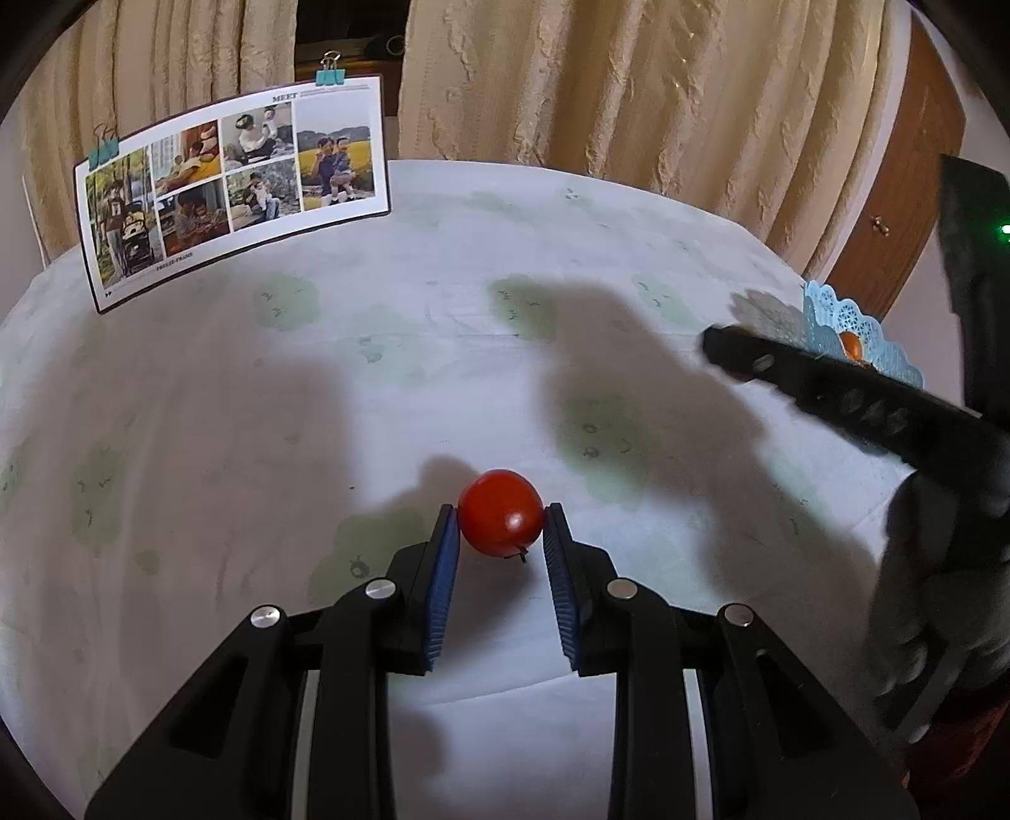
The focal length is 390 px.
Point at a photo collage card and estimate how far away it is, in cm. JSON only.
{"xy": [226, 178], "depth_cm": 21.2}
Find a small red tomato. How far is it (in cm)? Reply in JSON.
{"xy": [499, 508], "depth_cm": 11.1}
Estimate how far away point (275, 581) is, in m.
0.113
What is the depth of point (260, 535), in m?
0.122
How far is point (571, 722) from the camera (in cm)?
9.8
